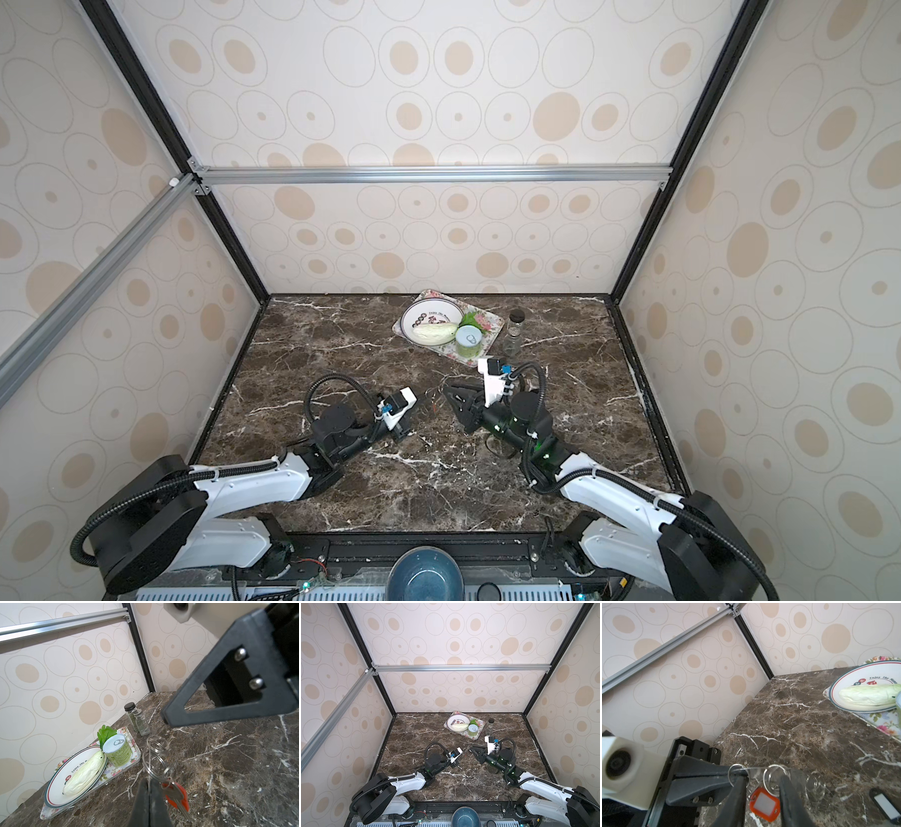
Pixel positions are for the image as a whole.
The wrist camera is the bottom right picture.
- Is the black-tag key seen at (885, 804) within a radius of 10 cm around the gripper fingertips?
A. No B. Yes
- A.
